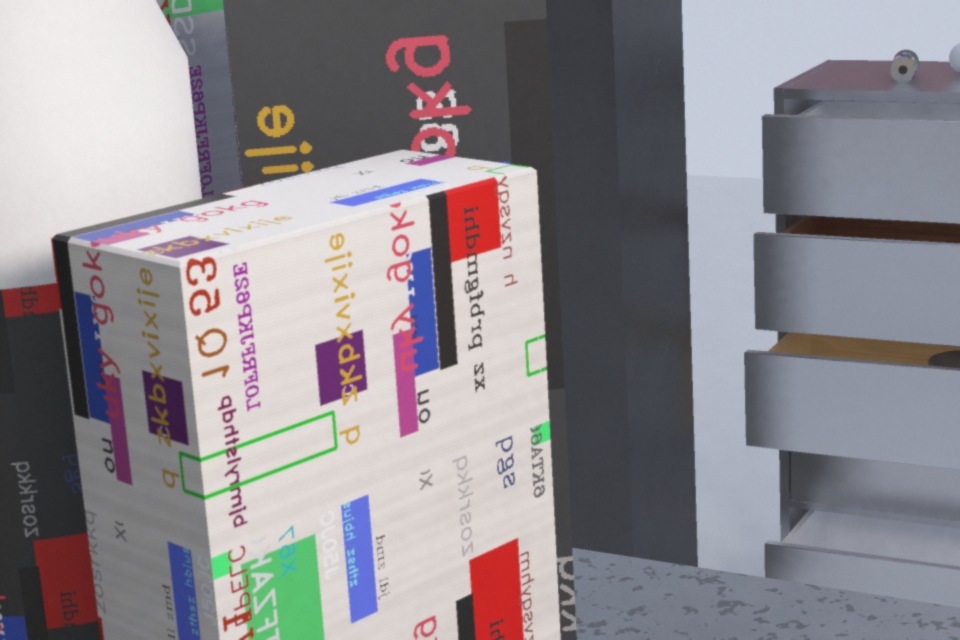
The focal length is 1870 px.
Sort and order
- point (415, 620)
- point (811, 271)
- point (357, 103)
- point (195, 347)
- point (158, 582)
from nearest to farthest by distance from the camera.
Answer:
point (195, 347), point (158, 582), point (415, 620), point (357, 103), point (811, 271)

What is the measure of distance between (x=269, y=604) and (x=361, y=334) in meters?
0.052

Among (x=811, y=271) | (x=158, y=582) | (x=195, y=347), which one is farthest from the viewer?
(x=811, y=271)

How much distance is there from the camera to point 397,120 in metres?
0.417

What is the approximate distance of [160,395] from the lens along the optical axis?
0.324 m

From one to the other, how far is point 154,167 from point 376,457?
0.074 m

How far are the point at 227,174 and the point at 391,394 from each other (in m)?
0.204

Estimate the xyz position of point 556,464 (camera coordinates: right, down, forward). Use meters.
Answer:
(0.018, 0.034, 0.445)

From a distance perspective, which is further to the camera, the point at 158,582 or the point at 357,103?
the point at 357,103

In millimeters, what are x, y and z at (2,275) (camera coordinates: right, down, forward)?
(-91, -8, 356)

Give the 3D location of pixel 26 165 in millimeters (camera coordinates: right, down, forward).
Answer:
(-85, -29, 352)

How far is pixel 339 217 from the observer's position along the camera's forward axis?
336 mm

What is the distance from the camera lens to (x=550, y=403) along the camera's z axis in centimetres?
44.1

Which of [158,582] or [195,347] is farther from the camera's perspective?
[158,582]

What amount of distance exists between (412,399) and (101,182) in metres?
0.073

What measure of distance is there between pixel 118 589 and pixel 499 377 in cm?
8.4

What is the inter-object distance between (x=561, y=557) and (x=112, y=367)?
154 mm

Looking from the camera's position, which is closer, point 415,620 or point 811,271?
point 415,620

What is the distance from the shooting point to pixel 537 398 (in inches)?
14.97

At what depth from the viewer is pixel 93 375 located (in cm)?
33.8

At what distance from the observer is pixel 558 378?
1.442 ft

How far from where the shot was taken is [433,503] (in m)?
0.363

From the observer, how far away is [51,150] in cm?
35.3
